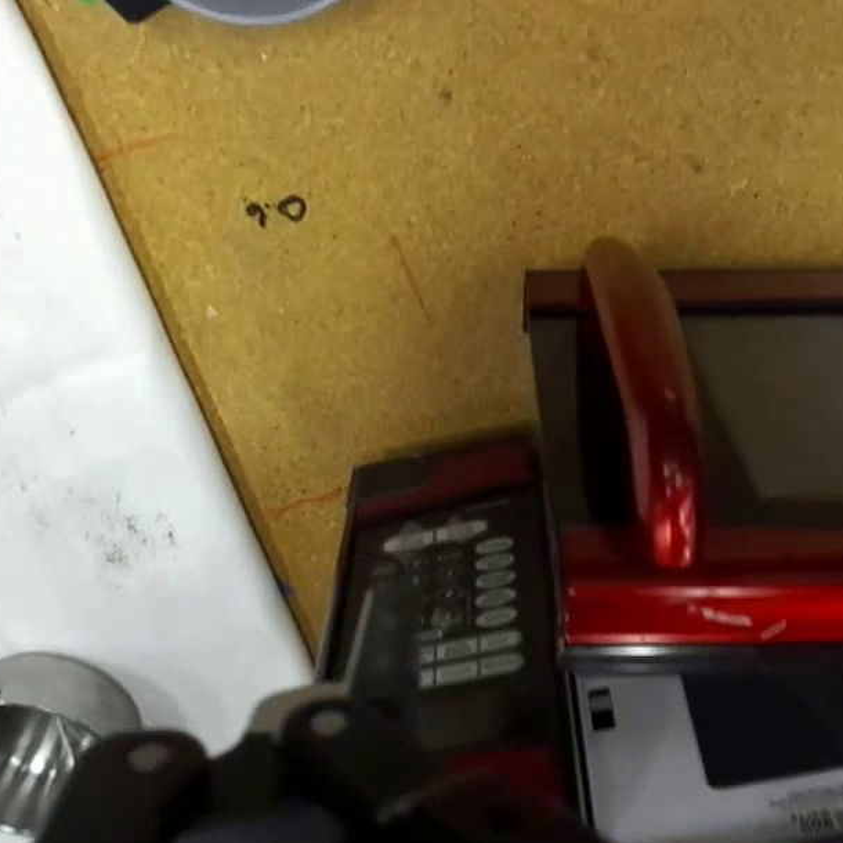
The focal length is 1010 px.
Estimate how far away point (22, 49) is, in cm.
45.7
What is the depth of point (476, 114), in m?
0.48
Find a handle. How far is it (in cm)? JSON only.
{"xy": [636, 308], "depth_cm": 33.4}
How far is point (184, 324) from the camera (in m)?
0.54
